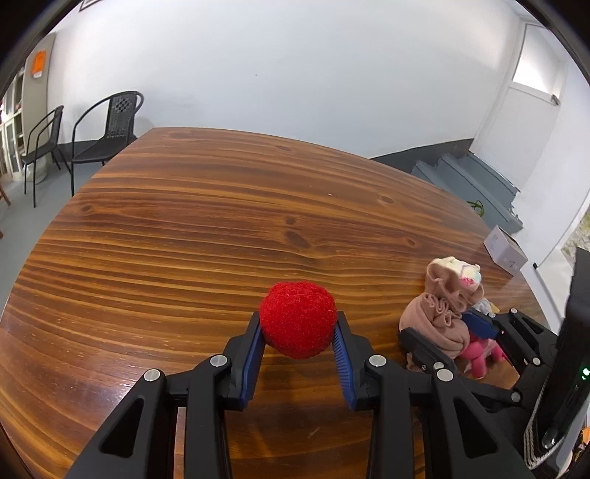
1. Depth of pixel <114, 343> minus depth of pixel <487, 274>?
-20.5 centimeters.
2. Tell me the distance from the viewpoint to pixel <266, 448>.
10.0 centimeters.
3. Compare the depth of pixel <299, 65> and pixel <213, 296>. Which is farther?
Pixel <299, 65>.
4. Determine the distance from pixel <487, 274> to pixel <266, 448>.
43.9 centimeters.
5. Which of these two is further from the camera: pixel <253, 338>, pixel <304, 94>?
Pixel <304, 94>.
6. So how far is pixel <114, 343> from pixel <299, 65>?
168.6 centimeters.
